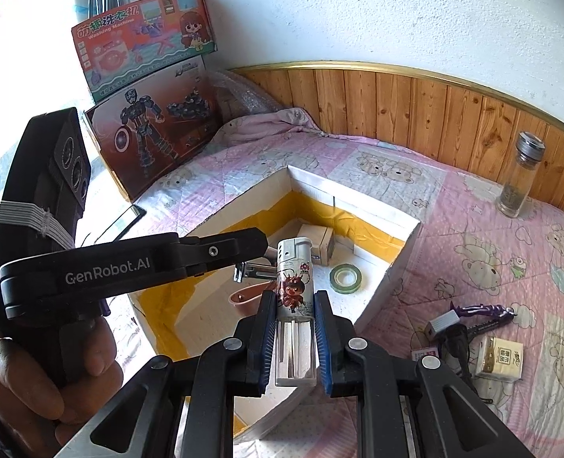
Looking at the surface at x=456, y=240 and the surface at x=476, y=367, the camera sits closer to the surface at x=476, y=367.
Ranking the surface at x=114, y=180 and the surface at x=192, y=283 by depth, the farther comes out as the surface at x=114, y=180.
Of the surface at x=164, y=239 and the surface at x=292, y=216, the camera is farther from the surface at x=292, y=216.
The segment joining the surface at x=476, y=367 and the surface at x=192, y=283 has a length of forty-three centimetres.
The camera is separated from the surface at x=320, y=199 by thirty-seven centimetres.
A string stretched from the surface at x=164, y=239 to the surface at x=114, y=180 would measure seventy-two centimetres.
Straight-line distance, the surface at x=456, y=240 to the surface at x=292, y=216: thirty-one centimetres.
